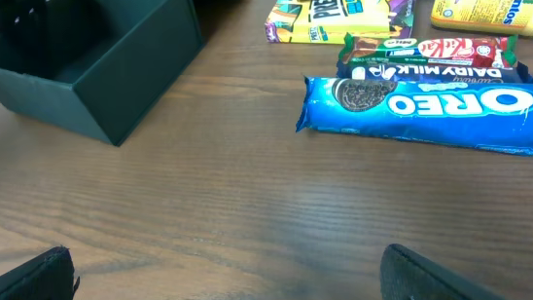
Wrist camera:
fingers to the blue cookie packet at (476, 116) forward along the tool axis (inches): 5.2
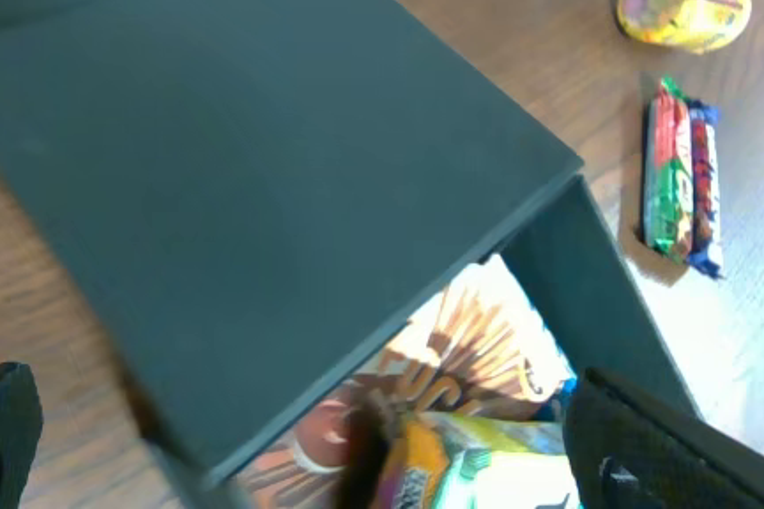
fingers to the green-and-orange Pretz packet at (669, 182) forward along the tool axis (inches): 11.5
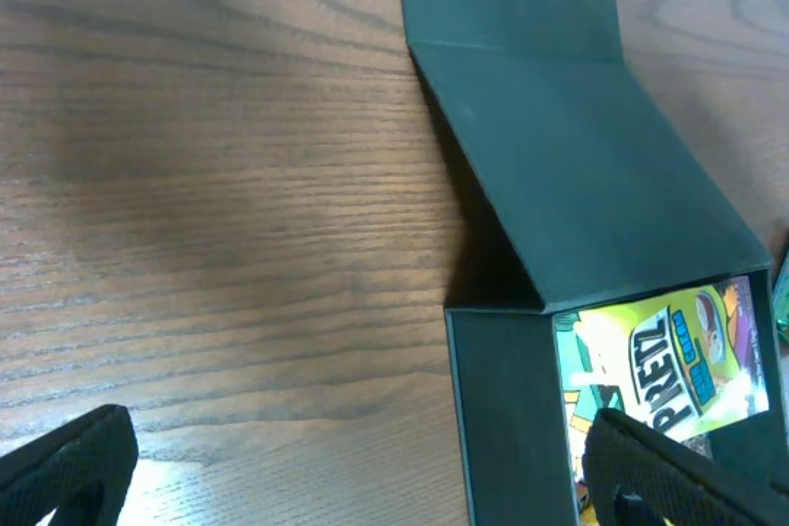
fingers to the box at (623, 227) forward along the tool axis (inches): 6.8
